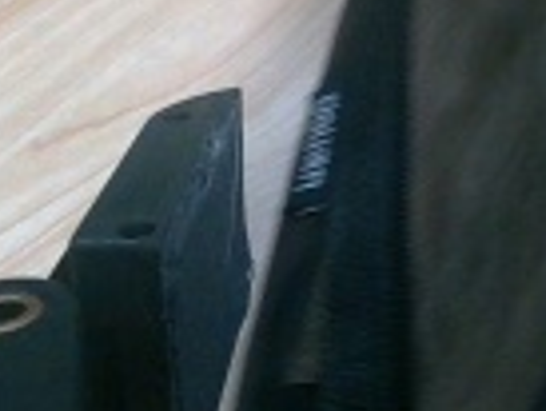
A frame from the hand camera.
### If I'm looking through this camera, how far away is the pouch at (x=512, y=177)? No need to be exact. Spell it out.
Two hundred seven millimetres

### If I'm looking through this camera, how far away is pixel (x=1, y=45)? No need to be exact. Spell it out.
Two hundred thirty-five millimetres

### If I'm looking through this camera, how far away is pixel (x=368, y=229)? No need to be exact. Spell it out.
One hundred twenty-nine millimetres

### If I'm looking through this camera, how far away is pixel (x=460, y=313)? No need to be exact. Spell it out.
One hundred ninety millimetres

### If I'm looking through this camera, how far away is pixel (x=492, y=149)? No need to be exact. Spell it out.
Two hundred eleven millimetres

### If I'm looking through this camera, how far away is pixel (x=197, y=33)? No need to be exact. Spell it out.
Two hundred thirty-five millimetres

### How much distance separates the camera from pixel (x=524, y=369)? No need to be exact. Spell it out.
One hundred eighty-three millimetres

